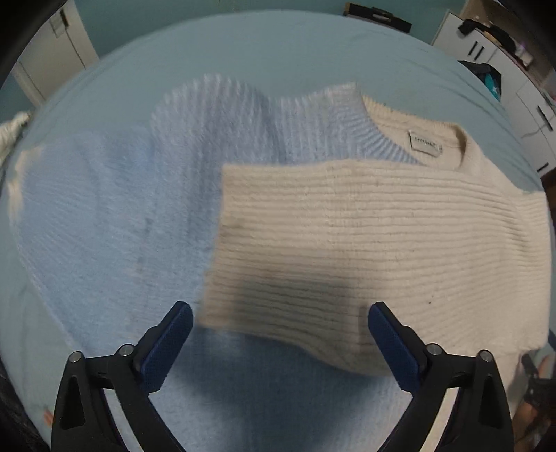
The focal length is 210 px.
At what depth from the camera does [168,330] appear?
8.3 centimetres

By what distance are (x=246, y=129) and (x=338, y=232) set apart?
0.348ft

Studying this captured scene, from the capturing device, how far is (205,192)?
0.15 metres

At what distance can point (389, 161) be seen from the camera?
0.17m

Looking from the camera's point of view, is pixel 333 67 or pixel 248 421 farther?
pixel 333 67

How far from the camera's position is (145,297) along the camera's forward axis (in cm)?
13.1

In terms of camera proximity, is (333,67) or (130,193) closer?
(130,193)

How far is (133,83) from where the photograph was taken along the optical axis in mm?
205

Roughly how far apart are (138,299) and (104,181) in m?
0.13

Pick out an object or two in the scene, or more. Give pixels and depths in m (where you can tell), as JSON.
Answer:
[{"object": "blue sleeve", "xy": [209, 108]}, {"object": "cream sleeve", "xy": [313, 250], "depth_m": 0.145}, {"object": "bed", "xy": [278, 45]}]

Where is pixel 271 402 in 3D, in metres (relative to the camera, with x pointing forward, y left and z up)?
(0.117, 0.006, -0.114)

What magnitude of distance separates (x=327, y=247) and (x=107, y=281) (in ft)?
0.59

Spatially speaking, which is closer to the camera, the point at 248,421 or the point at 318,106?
the point at 248,421

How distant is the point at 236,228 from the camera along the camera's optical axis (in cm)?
14.6

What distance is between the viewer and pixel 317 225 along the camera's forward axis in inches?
5.90

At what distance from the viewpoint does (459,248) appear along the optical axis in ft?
0.51

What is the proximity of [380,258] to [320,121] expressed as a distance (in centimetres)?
13.1

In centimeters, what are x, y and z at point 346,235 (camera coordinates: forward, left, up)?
(14.9, -4.8, 0.2)
